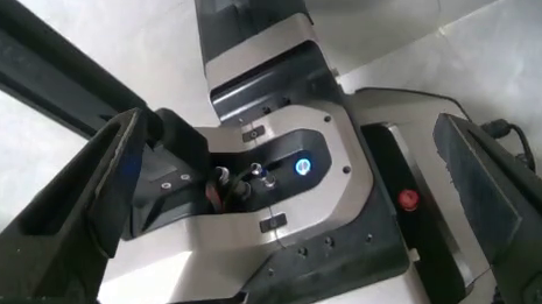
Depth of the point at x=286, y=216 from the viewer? 14.3 inches
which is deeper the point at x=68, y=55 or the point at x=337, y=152 The point at x=337, y=152
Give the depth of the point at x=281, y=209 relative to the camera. 14.5 inches
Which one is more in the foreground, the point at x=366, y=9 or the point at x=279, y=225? The point at x=279, y=225
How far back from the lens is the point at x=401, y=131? 22.4 inches
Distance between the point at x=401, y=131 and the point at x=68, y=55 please 18.6 inches
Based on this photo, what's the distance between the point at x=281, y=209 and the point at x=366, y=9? 25.5 inches
